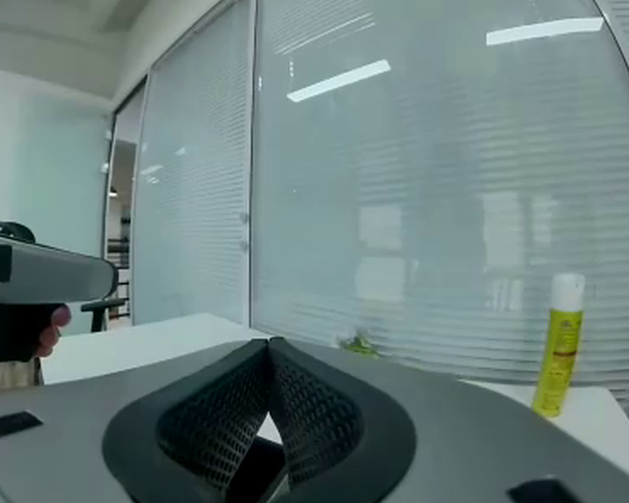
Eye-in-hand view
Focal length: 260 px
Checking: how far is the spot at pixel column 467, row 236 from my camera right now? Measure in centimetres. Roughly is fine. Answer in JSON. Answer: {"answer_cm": 52}
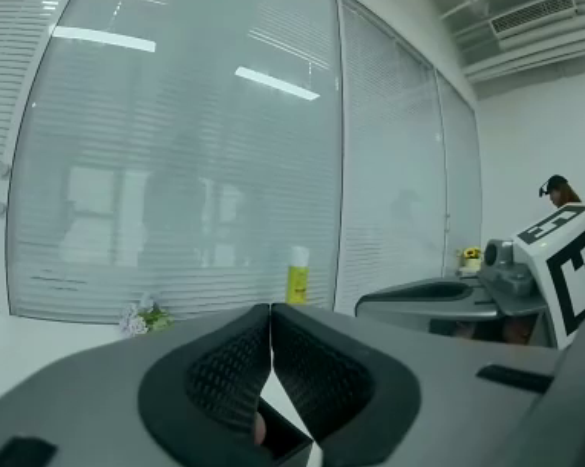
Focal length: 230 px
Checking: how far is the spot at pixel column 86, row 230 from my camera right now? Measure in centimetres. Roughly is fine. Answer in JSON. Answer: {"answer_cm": 45}
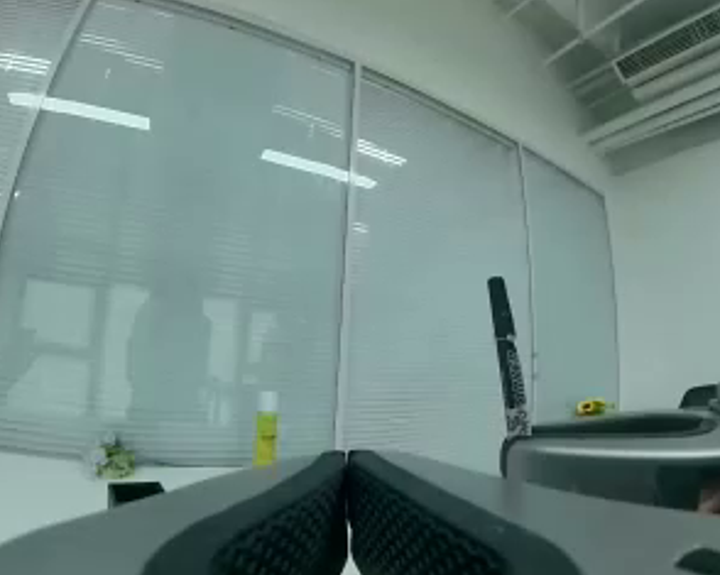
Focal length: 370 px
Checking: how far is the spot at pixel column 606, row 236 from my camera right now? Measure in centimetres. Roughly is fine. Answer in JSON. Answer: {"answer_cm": 245}
